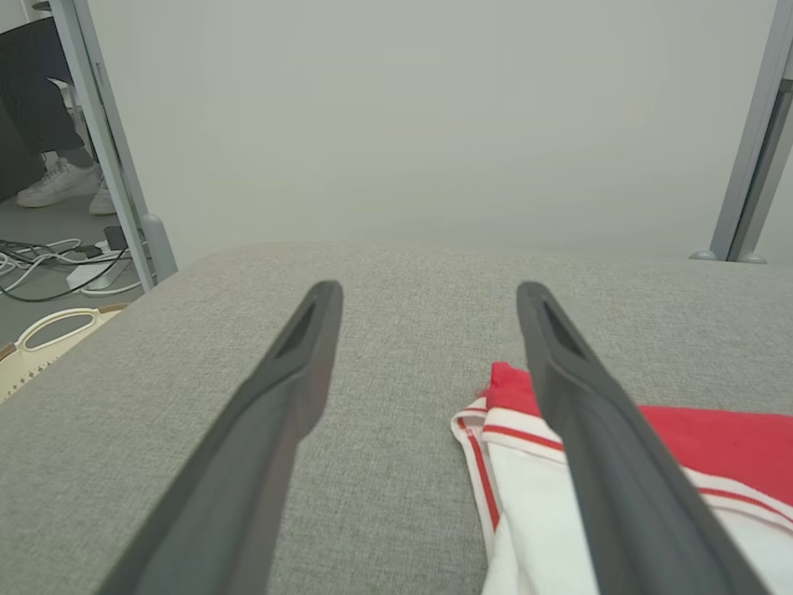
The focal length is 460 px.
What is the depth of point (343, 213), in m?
0.792
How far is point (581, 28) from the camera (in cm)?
59.3
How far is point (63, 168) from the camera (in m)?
1.616
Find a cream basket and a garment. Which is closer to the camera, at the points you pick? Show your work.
Cream basket: at (19, 362), depth ≈ 65.3 cm
Garment: at (22, 51), depth ≈ 142.4 cm
Comparison: 65.3 < 142.4
Answer: cream basket
